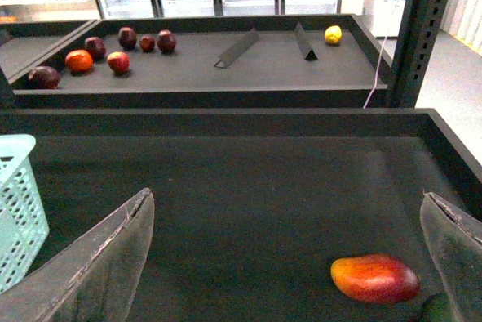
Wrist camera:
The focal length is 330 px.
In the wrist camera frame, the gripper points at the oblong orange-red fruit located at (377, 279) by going down.
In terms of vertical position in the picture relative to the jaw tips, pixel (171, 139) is further up.
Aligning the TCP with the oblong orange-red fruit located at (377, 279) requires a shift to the right.
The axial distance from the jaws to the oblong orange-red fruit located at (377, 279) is 21 cm.
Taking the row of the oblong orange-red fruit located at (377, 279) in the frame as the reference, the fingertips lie above it.
